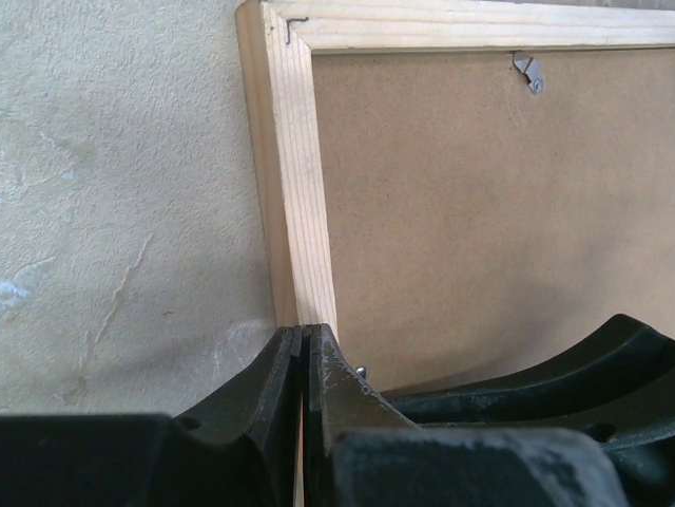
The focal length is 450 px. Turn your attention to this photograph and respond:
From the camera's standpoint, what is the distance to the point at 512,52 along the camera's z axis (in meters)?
0.19

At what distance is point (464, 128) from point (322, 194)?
7.4 cm

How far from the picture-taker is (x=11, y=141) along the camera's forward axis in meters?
0.11

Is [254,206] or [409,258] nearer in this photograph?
[254,206]

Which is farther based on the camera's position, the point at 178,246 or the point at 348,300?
the point at 348,300

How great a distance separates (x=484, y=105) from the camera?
18.6 cm

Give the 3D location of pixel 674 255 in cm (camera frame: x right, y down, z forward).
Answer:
(21.3, 0.1, 28.8)

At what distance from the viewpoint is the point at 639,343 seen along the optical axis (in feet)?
0.54

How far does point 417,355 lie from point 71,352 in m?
0.13

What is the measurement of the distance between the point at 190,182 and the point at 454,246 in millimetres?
110

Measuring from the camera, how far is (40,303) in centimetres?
12.5

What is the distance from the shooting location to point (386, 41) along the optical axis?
147 millimetres

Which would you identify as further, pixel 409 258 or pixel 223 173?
pixel 409 258

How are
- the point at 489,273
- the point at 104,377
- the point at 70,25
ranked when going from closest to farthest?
1. the point at 70,25
2. the point at 104,377
3. the point at 489,273

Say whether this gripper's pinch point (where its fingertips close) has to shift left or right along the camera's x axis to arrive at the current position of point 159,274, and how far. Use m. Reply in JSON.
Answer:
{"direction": "left", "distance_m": 0.045}

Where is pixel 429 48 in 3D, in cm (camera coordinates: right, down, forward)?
(3.2, -7.1, 15.8)

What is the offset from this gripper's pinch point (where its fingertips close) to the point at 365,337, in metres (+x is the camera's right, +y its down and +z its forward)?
(0.021, 0.007, 0.031)

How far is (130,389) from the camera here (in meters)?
0.14

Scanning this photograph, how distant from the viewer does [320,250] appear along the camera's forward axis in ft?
0.49

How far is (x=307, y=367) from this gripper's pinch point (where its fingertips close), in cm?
4.2

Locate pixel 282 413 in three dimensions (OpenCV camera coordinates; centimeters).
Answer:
(-1.0, 3.0, 8.3)

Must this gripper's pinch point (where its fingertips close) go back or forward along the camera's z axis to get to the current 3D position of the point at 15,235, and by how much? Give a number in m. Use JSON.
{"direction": "back", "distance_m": 0.029}

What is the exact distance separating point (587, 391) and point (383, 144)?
0.12 metres

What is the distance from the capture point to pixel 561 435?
3.2 cm

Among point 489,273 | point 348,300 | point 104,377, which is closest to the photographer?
point 104,377

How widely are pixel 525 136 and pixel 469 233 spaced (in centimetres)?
5.1
